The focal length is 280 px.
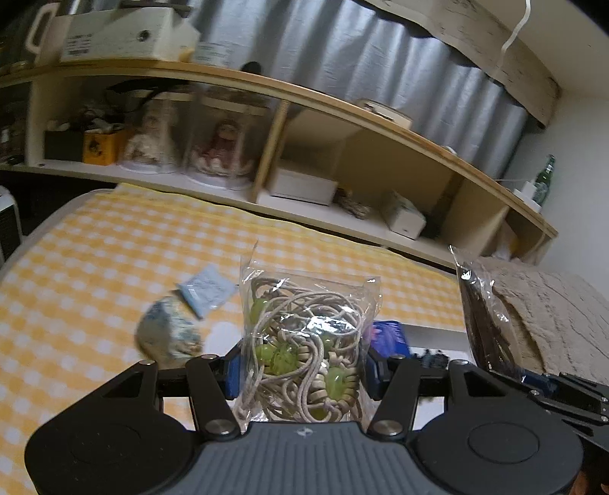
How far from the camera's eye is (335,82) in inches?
28.97

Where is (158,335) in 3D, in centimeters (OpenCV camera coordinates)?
(-16.3, 6.4, 28.5)

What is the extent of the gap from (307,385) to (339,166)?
2.712 feet

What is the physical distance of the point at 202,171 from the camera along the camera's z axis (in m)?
0.646

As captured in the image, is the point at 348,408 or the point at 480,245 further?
the point at 480,245

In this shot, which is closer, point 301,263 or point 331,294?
point 331,294

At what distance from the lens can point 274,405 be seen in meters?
0.116

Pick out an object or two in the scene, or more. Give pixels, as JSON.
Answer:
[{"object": "cord bag", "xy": [305, 343]}]

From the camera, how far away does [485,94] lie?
0.728 meters

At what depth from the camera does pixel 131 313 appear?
334 mm

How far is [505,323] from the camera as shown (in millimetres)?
167

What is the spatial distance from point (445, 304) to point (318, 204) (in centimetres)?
42.8

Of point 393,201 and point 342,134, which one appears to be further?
point 393,201

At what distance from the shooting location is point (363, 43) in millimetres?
658

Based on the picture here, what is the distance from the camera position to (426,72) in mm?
712

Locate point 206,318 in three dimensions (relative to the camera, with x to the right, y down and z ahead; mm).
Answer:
(-138, 58, 386)

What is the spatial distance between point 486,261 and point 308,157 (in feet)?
2.027

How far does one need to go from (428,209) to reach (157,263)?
3.016 ft
